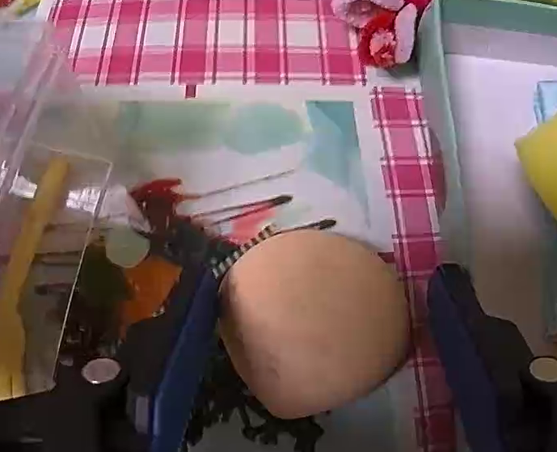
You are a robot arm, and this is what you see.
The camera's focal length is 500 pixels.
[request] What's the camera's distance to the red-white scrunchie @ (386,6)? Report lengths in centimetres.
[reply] Approx. 15.2 cm.
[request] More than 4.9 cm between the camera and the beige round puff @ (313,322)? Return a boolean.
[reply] True
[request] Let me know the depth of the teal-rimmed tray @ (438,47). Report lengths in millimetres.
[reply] Approx. 136 mm.
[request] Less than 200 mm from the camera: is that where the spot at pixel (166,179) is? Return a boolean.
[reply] True
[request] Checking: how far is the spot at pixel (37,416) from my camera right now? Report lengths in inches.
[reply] Approx. 3.0 in.
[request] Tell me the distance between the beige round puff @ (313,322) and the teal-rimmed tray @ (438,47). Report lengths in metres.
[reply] Approx. 0.087 m.
